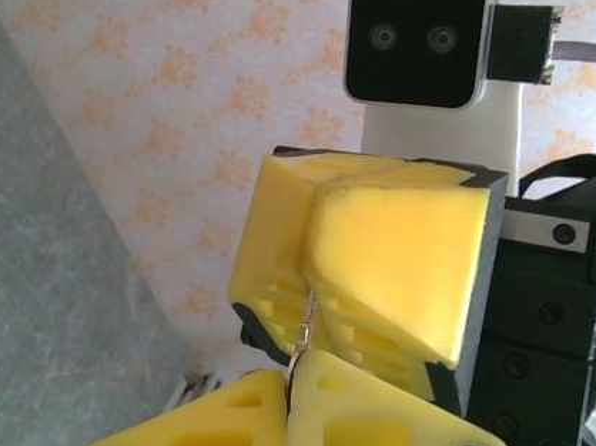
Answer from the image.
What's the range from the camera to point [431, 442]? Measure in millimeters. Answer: Point [431, 442] appears at a camera distance of 67 mm.
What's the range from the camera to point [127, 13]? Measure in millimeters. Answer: Point [127, 13] appears at a camera distance of 655 mm.
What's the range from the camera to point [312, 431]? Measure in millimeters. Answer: Point [312, 431] appears at a camera distance of 71 mm.
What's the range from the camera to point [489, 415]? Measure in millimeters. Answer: Point [489, 415] appears at a camera distance of 148 mm.
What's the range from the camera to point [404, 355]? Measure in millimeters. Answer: Point [404, 355] appears at a camera distance of 108 mm.
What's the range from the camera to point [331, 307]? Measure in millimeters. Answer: Point [331, 307] appears at a camera distance of 99 mm.
